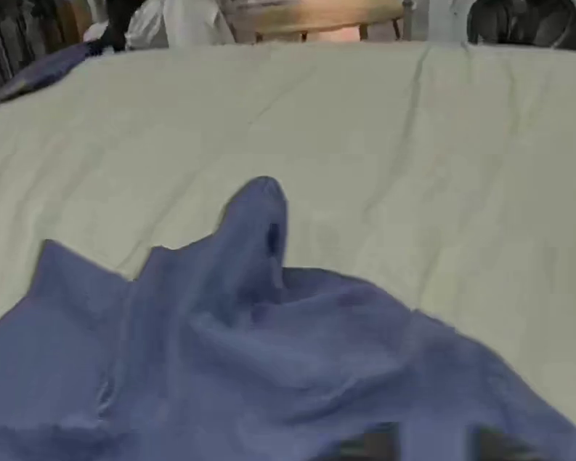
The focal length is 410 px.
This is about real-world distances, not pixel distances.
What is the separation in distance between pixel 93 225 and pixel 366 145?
276 millimetres

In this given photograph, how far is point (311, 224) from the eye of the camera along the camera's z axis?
31.7 cm

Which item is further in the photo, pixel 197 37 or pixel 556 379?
pixel 197 37

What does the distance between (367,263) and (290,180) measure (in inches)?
4.92

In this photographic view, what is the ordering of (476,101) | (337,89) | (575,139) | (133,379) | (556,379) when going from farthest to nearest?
(337,89), (476,101), (575,139), (133,379), (556,379)

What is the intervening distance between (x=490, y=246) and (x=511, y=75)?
34.5 centimetres

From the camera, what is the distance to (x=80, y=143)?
21.82 inches

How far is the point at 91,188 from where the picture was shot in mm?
446

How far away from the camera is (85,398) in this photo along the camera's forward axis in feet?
0.79

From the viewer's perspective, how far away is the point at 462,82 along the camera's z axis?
0.47 m

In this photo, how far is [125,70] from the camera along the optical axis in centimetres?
81.4

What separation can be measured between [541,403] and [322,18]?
151.4 cm

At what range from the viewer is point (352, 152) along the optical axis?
0.38 meters

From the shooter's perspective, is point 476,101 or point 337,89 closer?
point 476,101

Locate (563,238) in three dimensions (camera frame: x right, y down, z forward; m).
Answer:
(0.192, 0.004, 0.245)

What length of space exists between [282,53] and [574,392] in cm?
66.7

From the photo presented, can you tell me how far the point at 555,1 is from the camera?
0.88 meters

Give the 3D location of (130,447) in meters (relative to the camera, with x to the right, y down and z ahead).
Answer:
(-0.083, 0.098, 0.177)

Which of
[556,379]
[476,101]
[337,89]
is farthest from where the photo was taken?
[337,89]

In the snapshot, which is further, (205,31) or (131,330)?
(205,31)

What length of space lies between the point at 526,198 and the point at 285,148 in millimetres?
235

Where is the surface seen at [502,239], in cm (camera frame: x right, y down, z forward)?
(14.7, 0.6, 25.9)

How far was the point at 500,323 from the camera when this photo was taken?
21.3 cm
